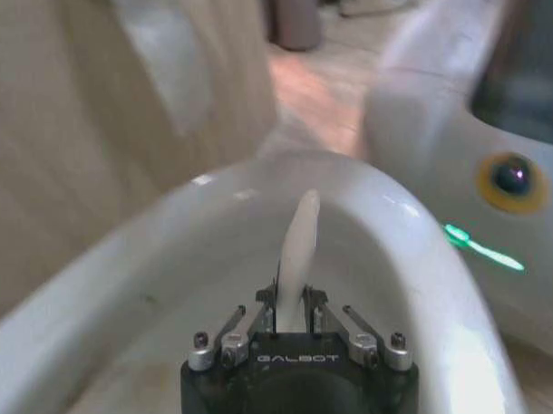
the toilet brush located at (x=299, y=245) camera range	20.6 centimetres
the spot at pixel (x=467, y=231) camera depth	52.3 centimetres
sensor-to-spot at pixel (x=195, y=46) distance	63.8 centimetres
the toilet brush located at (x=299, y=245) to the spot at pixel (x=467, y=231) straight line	45.6 centimetres
